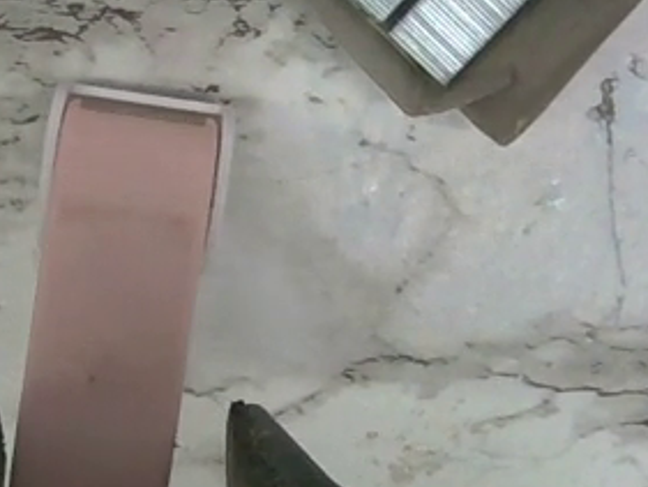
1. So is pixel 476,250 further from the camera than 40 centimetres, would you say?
no
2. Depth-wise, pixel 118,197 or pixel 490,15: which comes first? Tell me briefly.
Pixel 118,197 is closer to the camera.
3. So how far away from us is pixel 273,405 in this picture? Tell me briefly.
Roughly 18.7 centimetres.
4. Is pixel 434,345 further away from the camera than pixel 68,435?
yes
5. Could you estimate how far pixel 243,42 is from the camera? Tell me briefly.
16.1 centimetres, roughly.
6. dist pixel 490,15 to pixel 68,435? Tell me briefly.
They're about 8.8 centimetres apart.
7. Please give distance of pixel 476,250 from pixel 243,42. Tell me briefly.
I get 5.4 centimetres.
